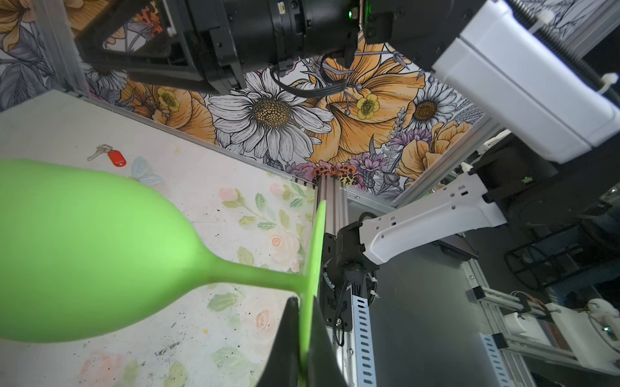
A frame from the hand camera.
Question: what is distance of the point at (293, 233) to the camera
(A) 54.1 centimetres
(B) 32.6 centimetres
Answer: (A)

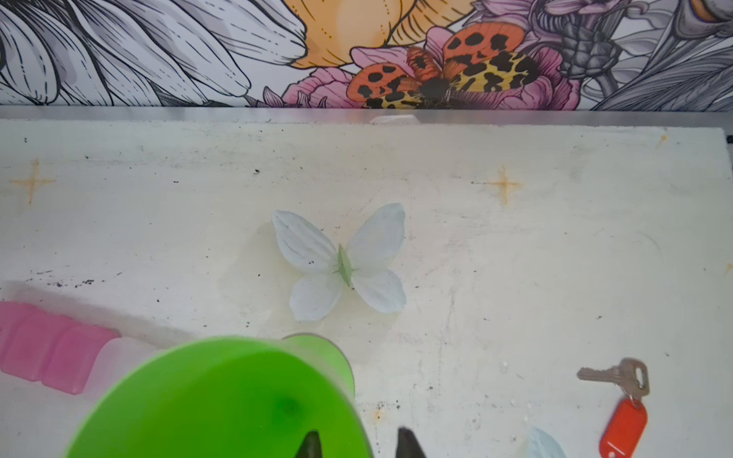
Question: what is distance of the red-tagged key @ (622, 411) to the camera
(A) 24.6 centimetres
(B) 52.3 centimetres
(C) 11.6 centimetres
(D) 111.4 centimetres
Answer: (A)

